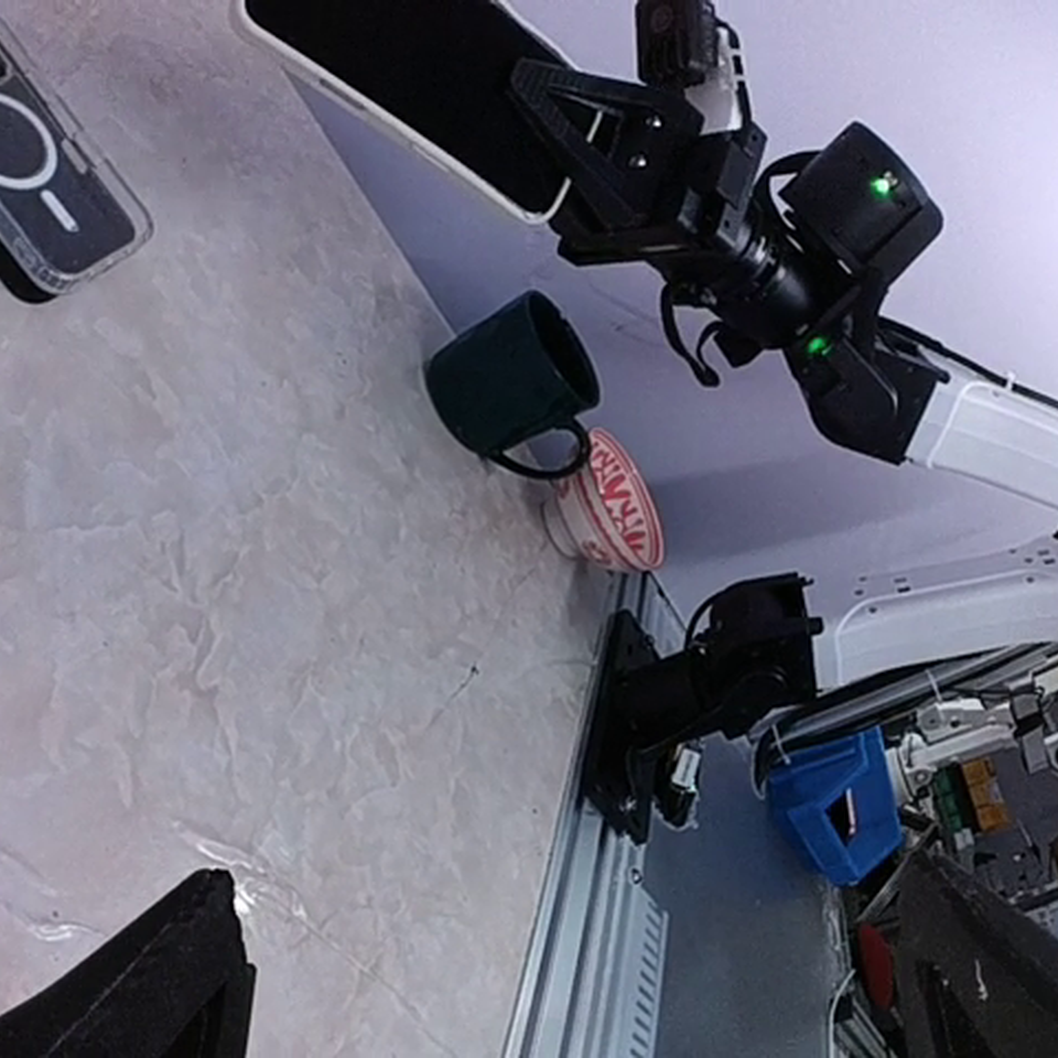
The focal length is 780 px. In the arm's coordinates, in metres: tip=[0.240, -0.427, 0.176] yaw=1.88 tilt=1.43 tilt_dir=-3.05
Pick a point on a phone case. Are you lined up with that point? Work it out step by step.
Phone case: at (45, 208)
Spot straight below the gripper: (53, 982)
Gap right in the picture ≈ -0.144 m
Gap up in the picture ≈ 0.227 m
Picture right, in the arm's axes = (cos(yaw), sin(yaw)) = (cos(1.88), sin(1.88)) = (-0.304, 0.953)
Picture up, in the arm's axes = (-sin(yaw), cos(yaw)) = (-0.953, -0.304)
Move = gap right × picture right + gap up × picture up = -0.144 × (-0.304, 0.953) + 0.227 × (-0.953, -0.304) = (-0.173, -0.206) m
New position = tip + move = (0.240, -0.427) + (-0.173, -0.206) = (0.067, -0.633) m
Distance to move = √((-0.173)² + (-0.206)²) = 0.269 m
Lined up (within 0.02 m)? 0.269 ≥ 0.02, so no
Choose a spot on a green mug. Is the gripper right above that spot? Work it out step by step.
Green mug: at (516, 380)
Spot straight below the gripper: (53, 982)
Gap right in the picture ≈ 0.106 m
Gap up in the picture ≈ 0.386 m
Picture right, in the arm's axes = (cos(yaw), sin(yaw)) = (cos(1.88), sin(1.88)) = (-0.304, 0.953)
Picture up, in the arm's axes = (-sin(yaw), cos(yaw)) = (-0.953, -0.304)
Move = gap right × picture right + gap up × picture up = 0.106 × (-0.304, 0.953) + 0.386 × (-0.953, -0.304) = (-0.400, -0.016) m
New position = tip + move = (0.240, -0.427) + (-0.400, -0.016) = (-0.160, -0.443) m
Distance to move = √((-0.400)² + (-0.016)²) = 0.400 m
Lined up (within 0.02 m)? 0.400 ≥ 0.02, so no
